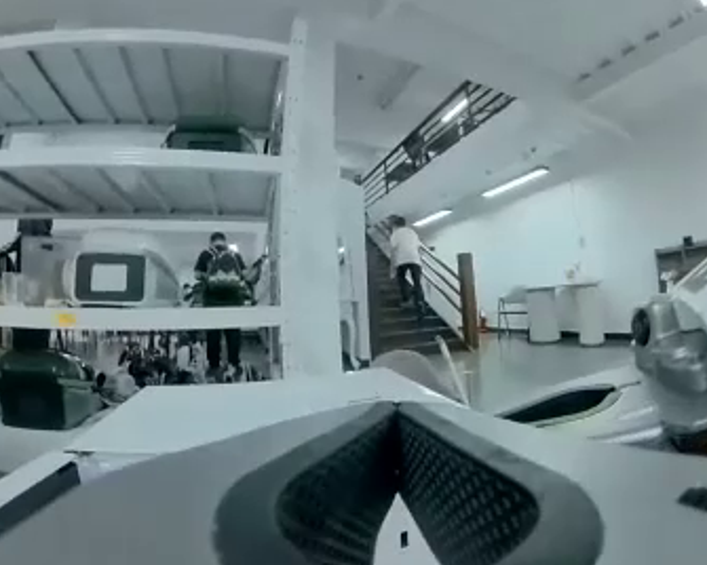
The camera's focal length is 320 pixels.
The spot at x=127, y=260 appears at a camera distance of 0.9m.
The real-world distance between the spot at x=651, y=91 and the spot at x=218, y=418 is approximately 4.0m.
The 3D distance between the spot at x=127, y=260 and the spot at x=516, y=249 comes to 4.6m.
